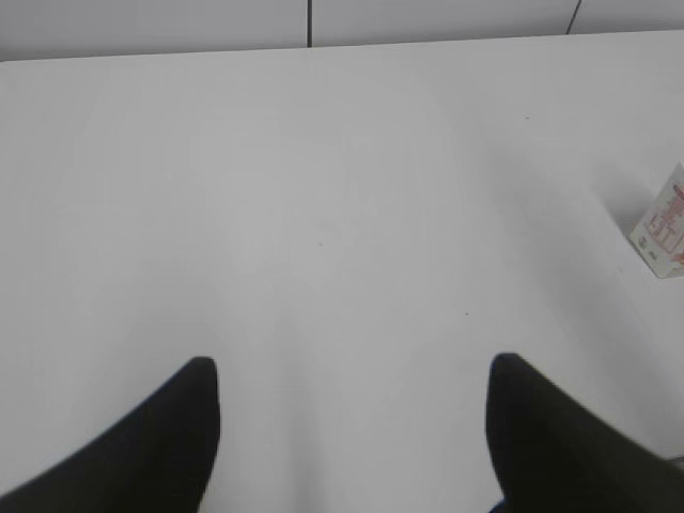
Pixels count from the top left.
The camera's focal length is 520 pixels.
Euclidean distance to the bottle at <667, 226> from fingertips = 425 mm.
